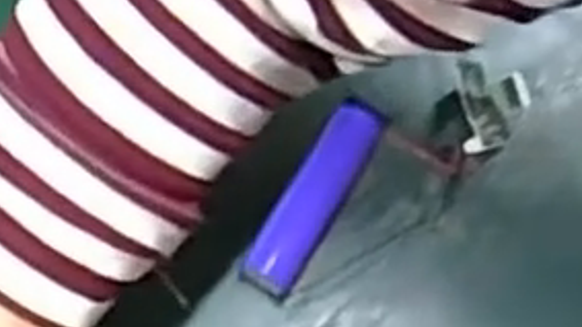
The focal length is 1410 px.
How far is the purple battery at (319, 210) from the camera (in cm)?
45.7
